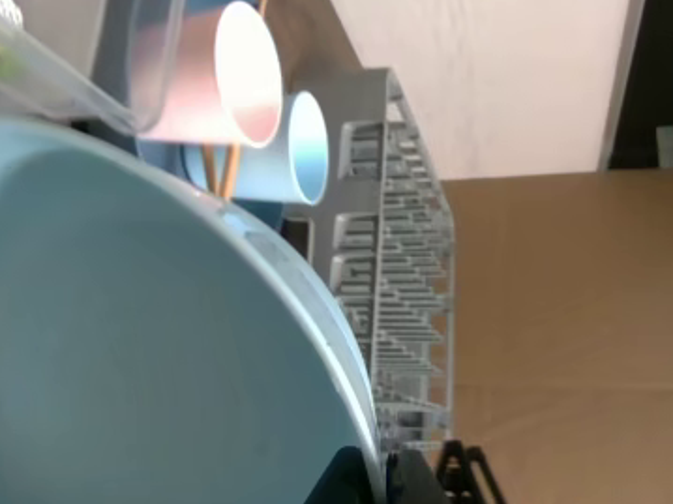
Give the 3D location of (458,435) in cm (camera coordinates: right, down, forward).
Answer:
(22.3, 33.6, 109.3)

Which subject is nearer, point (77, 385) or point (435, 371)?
point (77, 385)

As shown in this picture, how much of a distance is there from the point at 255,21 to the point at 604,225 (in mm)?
952

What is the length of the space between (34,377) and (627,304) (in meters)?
1.119

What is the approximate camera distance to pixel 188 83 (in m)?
0.314

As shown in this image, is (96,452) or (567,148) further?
(567,148)

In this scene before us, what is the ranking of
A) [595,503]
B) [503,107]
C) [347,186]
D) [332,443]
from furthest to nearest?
1. [595,503]
2. [503,107]
3. [347,186]
4. [332,443]

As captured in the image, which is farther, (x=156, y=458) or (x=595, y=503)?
(x=595, y=503)

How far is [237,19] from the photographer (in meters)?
0.332

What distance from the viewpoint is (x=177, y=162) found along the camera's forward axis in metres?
0.422

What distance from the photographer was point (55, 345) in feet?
0.439

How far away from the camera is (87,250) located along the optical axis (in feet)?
0.413

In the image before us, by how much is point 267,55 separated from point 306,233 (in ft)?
0.786

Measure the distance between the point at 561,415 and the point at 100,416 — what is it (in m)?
1.069

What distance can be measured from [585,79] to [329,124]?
469 millimetres

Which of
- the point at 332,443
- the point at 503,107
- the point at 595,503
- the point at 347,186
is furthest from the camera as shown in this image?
the point at 595,503

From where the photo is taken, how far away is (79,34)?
0.263m

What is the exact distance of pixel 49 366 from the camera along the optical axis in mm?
135

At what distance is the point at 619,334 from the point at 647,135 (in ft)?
1.177

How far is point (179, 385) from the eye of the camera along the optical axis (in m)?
0.130

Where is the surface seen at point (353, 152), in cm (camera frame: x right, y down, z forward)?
(1.7, -9.7, 59.7)

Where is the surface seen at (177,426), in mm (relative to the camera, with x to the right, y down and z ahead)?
(-34, 37, 132)

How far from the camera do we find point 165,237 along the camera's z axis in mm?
120
